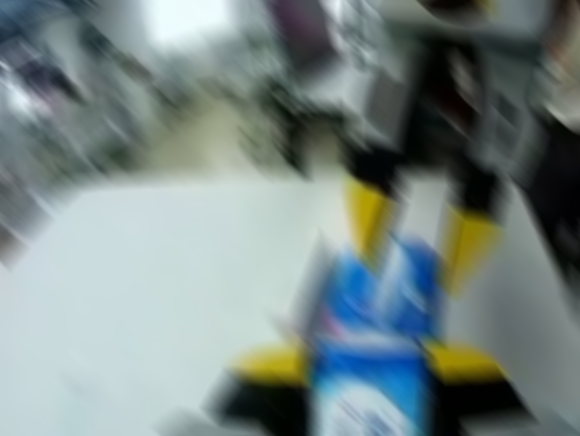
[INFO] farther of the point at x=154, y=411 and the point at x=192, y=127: The point at x=192, y=127
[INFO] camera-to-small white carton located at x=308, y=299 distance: 288 mm
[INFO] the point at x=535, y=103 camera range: 102 mm
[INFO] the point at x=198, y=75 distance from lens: 4309 mm
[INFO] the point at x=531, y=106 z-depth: 103 mm
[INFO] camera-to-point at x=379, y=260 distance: 308 mm
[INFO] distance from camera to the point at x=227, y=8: 3902 mm
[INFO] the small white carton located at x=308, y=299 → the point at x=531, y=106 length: 240 mm
